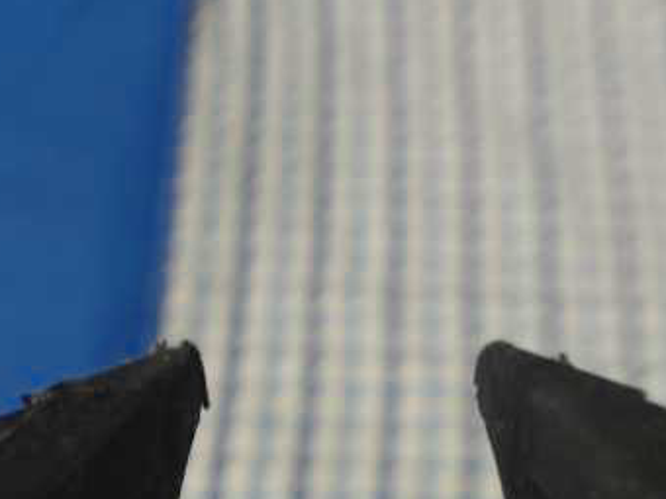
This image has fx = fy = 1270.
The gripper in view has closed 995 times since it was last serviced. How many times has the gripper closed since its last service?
995 times

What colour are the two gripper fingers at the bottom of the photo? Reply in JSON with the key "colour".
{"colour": "black"}

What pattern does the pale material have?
It has darker stripes running up and down, with fainter lines crossing them in a check.

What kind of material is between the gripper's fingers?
A pale woven-looking cloth

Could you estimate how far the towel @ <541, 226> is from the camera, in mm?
~450 mm

